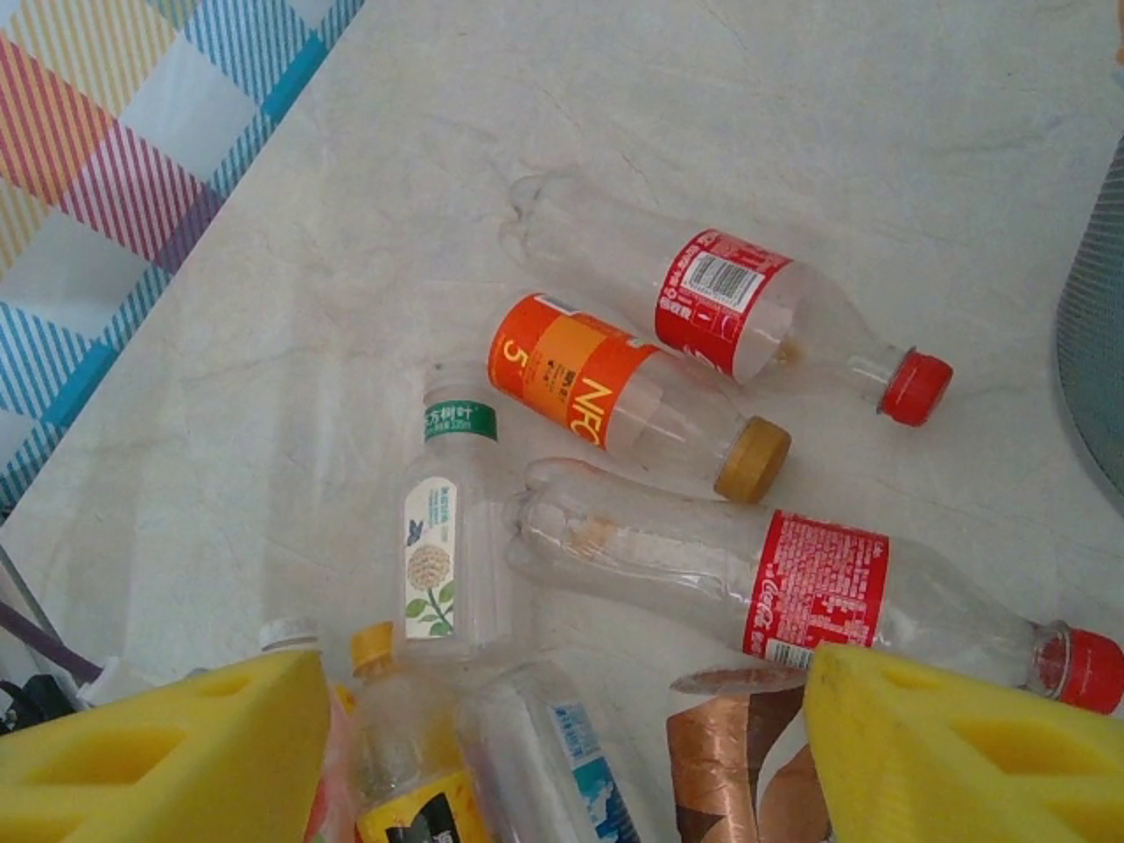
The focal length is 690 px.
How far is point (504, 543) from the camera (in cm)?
33.5
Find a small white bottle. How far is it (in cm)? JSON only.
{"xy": [453, 606], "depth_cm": 32.0}
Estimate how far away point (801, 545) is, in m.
0.272
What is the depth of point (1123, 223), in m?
0.207
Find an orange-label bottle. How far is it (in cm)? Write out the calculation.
Location: (555, 359)
Opposite edges: (539, 411), (589, 316)
Size in the image = sqrt((589 - 539)^2 + (411 - 316)^2) = 107 px
True size ≈ 5.3 cm
Depth = focal length * true size / size in the image = 690 * 5.3 / 107 = 34.2 cm
